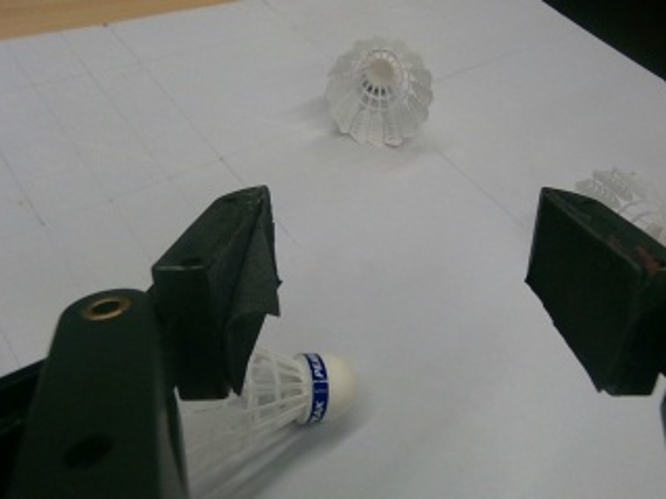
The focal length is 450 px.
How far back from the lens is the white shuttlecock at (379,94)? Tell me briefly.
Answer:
28.9 cm.
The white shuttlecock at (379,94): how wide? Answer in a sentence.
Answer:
It's about 6.3 cm across.
